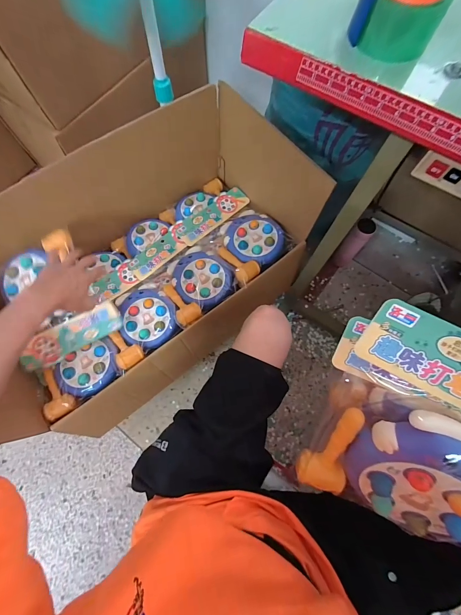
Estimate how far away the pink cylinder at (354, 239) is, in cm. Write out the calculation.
Endpoints: (373, 219), (335, 265)
Actual span ≈ 20.7 cm
Apparent span = √((373 − 335)² + (265 − 219)²) = 60 px
Focal length ≈ 270 px
Depth = focal length × actual span ÷ apparent span = 270 × 20.7 ÷ 60 = 93.2 cm
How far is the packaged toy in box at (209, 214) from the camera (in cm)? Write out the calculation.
Endpoints: (174, 240), (242, 191)
Actual span ≈ 25.0 cm
Apparent span = √((242 − 174)² + (240 − 191)²) = 84 px
Depth = focal length × actual span ÷ apparent span = 270 × 25.0 ÷ 84 = 80.4 cm
